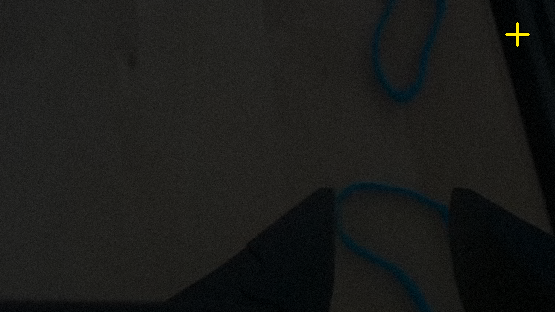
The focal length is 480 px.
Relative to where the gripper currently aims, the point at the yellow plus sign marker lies 2.4 inches to the right and 1.0 inches up.
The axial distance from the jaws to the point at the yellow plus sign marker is 4.0 inches.
